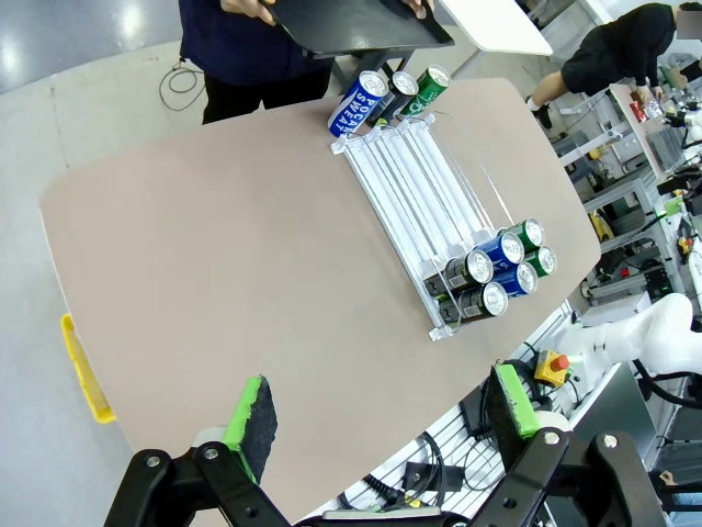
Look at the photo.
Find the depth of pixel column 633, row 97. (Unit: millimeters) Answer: About 1805 millimeters from the camera.
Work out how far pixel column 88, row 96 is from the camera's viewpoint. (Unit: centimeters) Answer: The camera is 132.4 centimeters from pixel column 88, row 96.
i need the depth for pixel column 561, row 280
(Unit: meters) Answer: The camera is 0.866 meters from pixel column 561, row 280.
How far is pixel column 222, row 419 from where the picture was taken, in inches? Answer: It's 19.0 inches away.
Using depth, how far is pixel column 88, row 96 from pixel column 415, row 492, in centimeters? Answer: My estimate is 182.9 centimeters.
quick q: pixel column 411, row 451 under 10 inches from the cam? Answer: no
